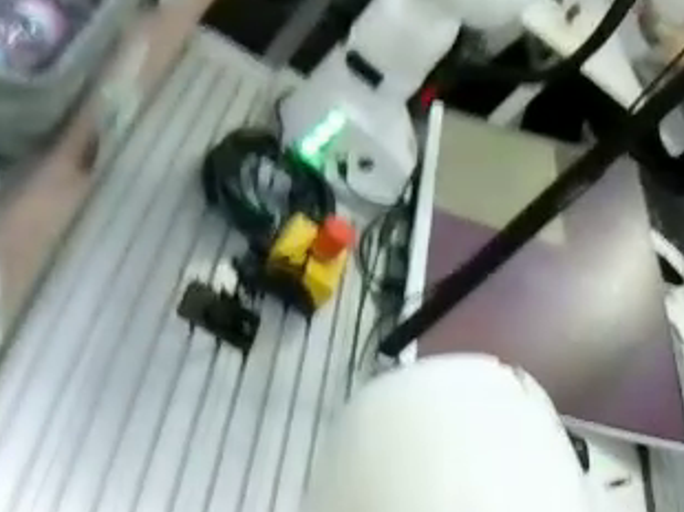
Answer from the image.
The real-world distance between the spot at pixel 76,190 and the spot at pixel 148,356 is approximately 18cm.
In the comparison between the spot at pixel 14,91 and the spot at pixel 433,195, the closer to the camera is the spot at pixel 14,91.
Between the spot at pixel 623,316 and the spot at pixel 148,356, the more distant from the lens is the spot at pixel 623,316.
The nearer to the camera, of the spot at pixel 612,442 and the spot at pixel 76,190, is the spot at pixel 76,190.
The photo places the spot at pixel 76,435 at a depth of 61cm.
